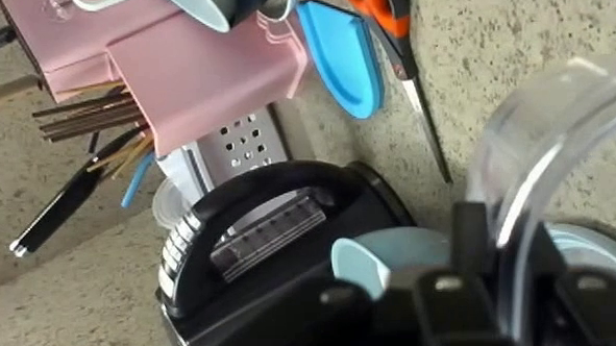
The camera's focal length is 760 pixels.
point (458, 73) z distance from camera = 51.3 cm.
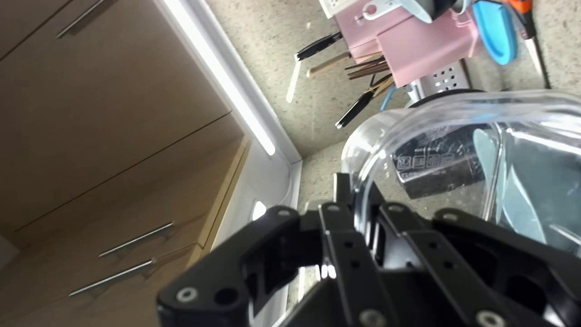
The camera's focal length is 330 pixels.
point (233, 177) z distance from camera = 76.1 cm.
